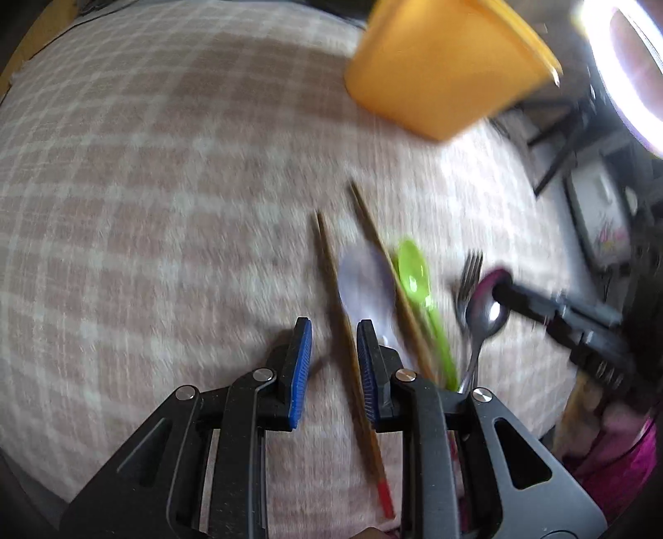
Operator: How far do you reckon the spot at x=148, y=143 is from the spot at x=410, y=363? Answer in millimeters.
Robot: Approx. 214 mm
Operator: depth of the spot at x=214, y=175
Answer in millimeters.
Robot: Approx. 127 mm
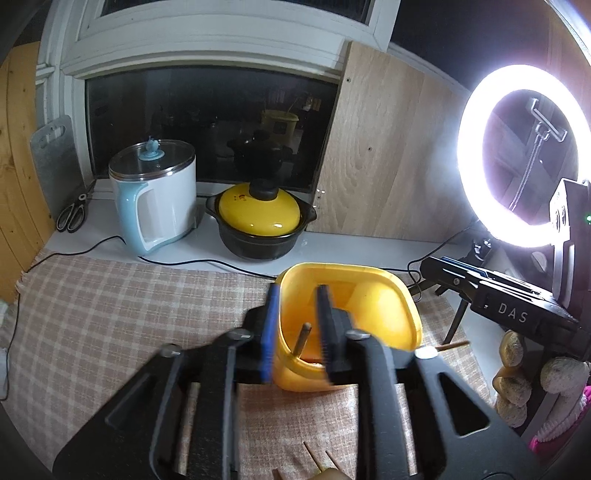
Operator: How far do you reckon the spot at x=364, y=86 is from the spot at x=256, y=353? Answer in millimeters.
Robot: Approx. 435 mm
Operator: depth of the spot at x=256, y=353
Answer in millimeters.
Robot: Approx. 72 mm
